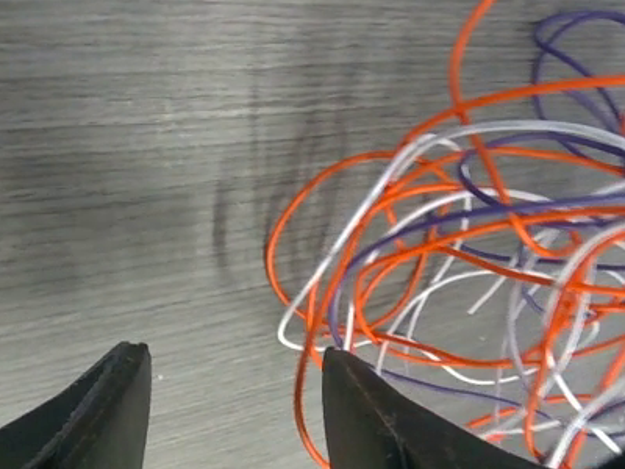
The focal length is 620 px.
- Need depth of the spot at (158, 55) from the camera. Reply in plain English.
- About 14.7 centimetres from the camera.
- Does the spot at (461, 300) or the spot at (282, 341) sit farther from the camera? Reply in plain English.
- The spot at (461, 300) is deeper.
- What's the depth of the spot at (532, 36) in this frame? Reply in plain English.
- 21.1 centimetres from the camera.
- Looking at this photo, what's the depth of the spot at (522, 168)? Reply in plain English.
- Depth: 23.6 centimetres.
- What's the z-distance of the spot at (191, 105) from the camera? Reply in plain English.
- Maybe 15.6 centimetres.
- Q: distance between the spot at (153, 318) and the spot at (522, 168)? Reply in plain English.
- The distance is about 14.5 centimetres.
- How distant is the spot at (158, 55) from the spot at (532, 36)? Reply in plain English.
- Looks like 12.7 centimetres.
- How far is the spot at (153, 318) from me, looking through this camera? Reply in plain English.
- Estimated at 17.4 centimetres.
